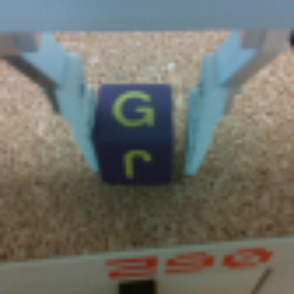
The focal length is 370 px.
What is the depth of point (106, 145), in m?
0.17
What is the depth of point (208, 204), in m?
0.18
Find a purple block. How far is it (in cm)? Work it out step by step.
Position in the image: (134, 134)
Edge pixels: (96, 134), (169, 134)
Size in pixels = 169 - 96 = 73 px
Actual size ≈ 3.5 cm
Distance from the camera = focal length × actual size / size in pixels = 370 × 3.5 / 73 = 17.7 cm
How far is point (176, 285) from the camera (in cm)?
21.3
